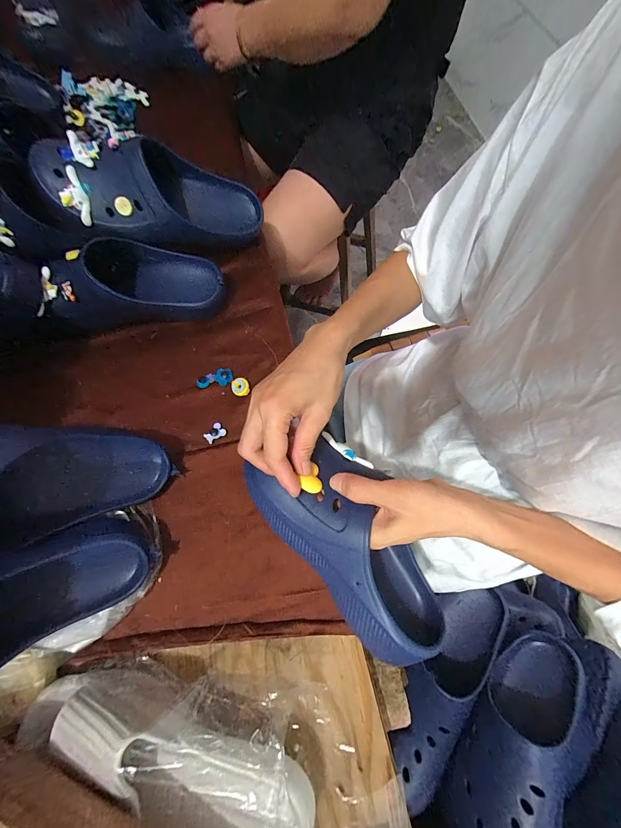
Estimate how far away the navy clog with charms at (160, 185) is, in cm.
42.2
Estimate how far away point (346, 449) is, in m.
0.32
